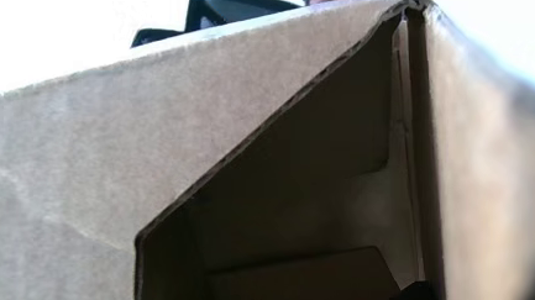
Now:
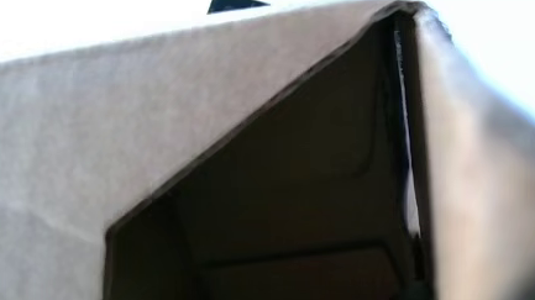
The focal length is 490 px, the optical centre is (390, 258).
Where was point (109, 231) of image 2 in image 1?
on the gripper
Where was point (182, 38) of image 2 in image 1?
moved
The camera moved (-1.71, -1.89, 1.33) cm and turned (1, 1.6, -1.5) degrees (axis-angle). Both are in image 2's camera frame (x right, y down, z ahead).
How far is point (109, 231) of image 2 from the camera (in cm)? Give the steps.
In image 1: it moves with the camera, so can't triangulate
Estimated depth ≈ 5.6 cm
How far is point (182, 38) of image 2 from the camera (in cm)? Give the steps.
In image 1: it moved, so can't triangulate
Estimated depth ≈ 5.3 cm
